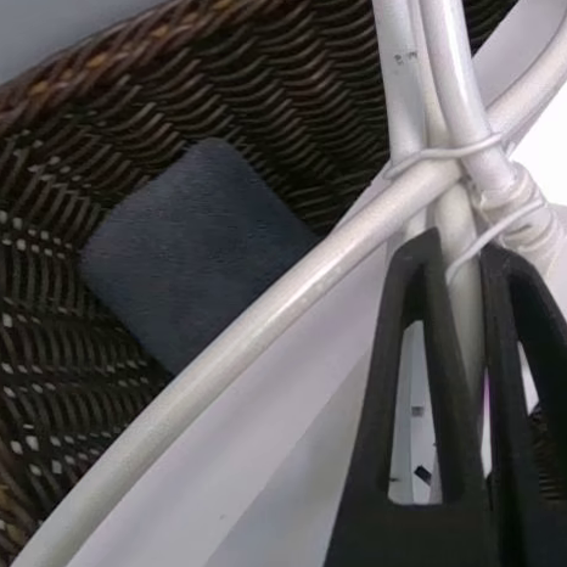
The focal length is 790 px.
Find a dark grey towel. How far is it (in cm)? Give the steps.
Pixel: (200, 240)
Endpoints: (118, 317), (262, 181)
Apparent span = √((262 - 118)² + (317 - 181)²) = 198 px
Physical span ≈ 6.5 cm
Depth = focal length × physical span / apparent span = 790 × 6.5 / 198 = 25.9 cm
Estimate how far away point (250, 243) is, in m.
0.26
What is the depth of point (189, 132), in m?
0.27
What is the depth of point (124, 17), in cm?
23.9
